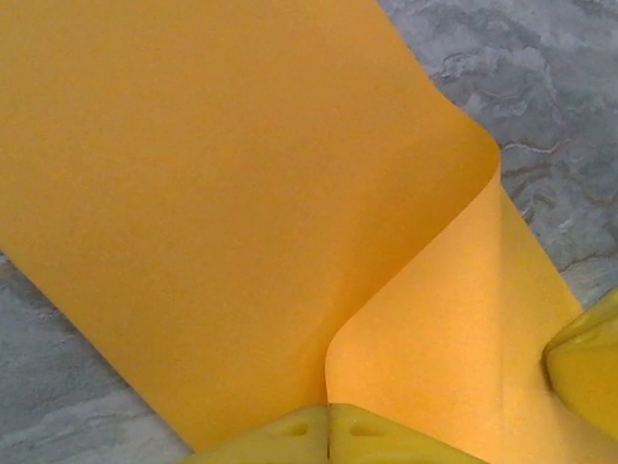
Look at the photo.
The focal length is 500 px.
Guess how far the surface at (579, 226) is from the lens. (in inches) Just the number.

5.7

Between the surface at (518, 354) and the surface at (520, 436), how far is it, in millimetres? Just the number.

21

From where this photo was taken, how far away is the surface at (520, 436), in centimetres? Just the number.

12.4

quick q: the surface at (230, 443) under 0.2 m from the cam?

yes

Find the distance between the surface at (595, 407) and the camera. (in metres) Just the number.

0.115

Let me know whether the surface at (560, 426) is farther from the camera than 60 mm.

yes

